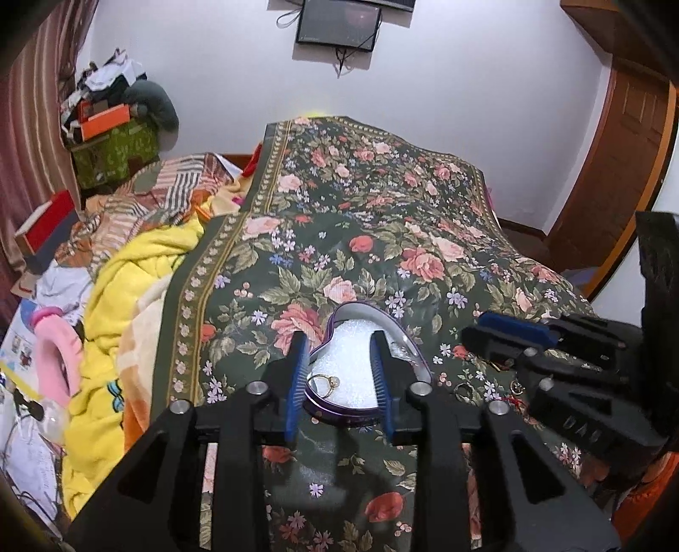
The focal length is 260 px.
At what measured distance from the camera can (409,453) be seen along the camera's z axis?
0.162 meters

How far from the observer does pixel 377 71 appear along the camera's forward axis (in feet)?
3.635

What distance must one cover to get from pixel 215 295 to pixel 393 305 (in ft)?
0.604

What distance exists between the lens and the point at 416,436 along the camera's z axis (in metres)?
0.063

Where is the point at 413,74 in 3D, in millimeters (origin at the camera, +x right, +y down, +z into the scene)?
(410, -1123, 1119)

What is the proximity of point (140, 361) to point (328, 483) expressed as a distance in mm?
216

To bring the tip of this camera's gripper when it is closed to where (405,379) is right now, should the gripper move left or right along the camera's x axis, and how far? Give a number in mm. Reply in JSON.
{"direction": "right", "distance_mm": 23}

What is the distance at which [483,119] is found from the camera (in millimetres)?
1282

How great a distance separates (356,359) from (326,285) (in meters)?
0.099

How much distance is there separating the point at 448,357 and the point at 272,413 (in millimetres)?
228

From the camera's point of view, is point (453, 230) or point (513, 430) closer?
point (513, 430)

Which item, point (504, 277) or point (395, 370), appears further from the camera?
point (504, 277)

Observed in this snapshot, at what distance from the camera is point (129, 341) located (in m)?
0.209

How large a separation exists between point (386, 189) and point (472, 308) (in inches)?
16.07

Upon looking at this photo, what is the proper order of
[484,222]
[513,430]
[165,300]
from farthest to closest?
[484,222] → [165,300] → [513,430]

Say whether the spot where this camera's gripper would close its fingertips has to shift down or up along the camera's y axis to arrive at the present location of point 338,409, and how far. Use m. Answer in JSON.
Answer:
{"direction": "down", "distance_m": 0.057}

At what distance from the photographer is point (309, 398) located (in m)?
0.165

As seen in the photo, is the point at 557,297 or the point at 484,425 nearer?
the point at 484,425

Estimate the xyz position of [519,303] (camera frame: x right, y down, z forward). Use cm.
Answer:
(25.0, 4.2, 30.2)

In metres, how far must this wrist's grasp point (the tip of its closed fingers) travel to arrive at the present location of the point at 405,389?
0.056

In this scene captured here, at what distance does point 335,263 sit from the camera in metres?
0.295

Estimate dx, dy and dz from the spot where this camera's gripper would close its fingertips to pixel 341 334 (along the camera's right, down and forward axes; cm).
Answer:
(0.1, 1.7, 8.8)

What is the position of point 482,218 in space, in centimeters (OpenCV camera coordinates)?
(45.1, -17.6, 72.9)

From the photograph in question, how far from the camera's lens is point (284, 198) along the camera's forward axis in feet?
1.642

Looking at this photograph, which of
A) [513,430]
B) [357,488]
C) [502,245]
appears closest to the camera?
[513,430]

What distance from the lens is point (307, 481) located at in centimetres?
13.7

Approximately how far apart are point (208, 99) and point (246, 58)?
13.01 inches
